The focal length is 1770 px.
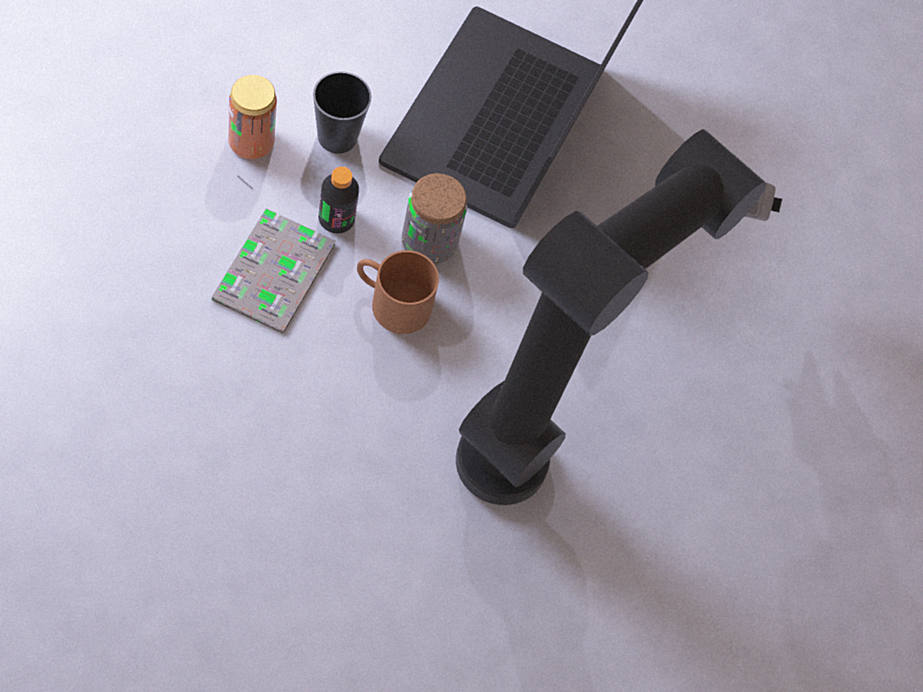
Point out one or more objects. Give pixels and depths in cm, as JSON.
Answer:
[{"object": "cup", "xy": [340, 110], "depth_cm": 276.2}, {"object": "book", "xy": [274, 270], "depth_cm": 264.0}]

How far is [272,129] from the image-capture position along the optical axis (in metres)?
2.689

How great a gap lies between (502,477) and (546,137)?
1.982 feet

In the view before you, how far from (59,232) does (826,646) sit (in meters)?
1.267

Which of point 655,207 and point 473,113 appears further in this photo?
point 473,113

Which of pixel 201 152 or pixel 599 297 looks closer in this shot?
pixel 599 297

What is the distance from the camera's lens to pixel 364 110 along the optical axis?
2.665 meters

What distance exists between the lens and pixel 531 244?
272.9cm

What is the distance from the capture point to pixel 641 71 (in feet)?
9.532

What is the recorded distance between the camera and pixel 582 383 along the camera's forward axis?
2.632 m

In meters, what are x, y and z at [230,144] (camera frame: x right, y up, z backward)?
(-0.356, 0.310, -2.726)

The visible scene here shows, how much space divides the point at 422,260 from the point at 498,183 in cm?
23.3

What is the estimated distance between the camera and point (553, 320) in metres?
2.140

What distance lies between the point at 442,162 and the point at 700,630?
826mm

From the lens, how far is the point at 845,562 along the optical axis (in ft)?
8.385

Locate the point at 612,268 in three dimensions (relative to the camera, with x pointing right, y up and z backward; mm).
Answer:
(175, 89, -2054)

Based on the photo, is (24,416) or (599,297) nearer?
(599,297)

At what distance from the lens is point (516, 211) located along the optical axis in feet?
8.987
